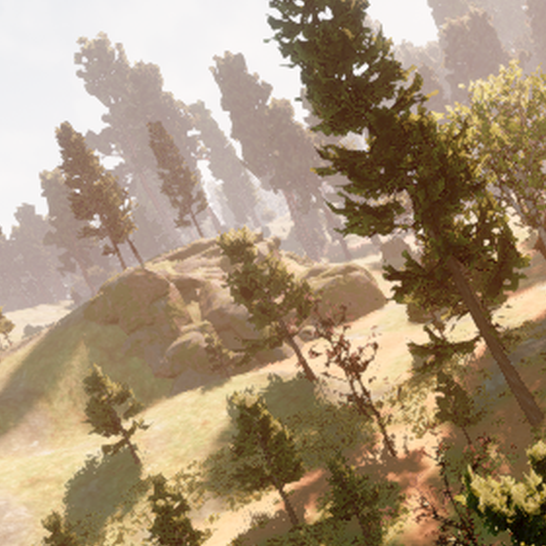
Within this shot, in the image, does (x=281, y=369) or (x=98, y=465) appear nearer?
(x=98, y=465)

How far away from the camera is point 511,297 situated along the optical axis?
4431cm

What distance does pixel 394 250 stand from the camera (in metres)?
77.5

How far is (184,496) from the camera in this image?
35.4 m

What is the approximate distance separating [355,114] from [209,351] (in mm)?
28512

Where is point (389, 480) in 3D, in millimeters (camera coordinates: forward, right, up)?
(29686, 5577, -9380)

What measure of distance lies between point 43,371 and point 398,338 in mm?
27892

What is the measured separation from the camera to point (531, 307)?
130 ft

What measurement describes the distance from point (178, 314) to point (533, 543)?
46054mm

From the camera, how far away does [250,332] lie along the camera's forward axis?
5386cm

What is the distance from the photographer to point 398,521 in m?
26.3

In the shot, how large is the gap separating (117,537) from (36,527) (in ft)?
16.9

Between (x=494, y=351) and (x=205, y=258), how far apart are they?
4343 cm

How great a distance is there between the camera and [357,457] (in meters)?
33.5

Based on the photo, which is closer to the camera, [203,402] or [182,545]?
[182,545]

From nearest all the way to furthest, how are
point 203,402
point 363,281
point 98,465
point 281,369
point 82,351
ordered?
point 98,465 → point 203,402 → point 281,369 → point 82,351 → point 363,281

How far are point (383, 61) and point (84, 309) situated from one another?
38104mm

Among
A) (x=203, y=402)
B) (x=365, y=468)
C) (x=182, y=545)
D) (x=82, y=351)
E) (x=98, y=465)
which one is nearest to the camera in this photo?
(x=182, y=545)

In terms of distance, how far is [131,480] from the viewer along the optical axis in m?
38.5

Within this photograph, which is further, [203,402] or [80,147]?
[80,147]

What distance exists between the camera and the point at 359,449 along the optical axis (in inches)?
1346

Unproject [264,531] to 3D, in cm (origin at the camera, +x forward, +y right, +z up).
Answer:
(3009, -6, -1130)

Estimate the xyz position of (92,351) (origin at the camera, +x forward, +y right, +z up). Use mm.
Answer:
(53978, -13718, -5803)
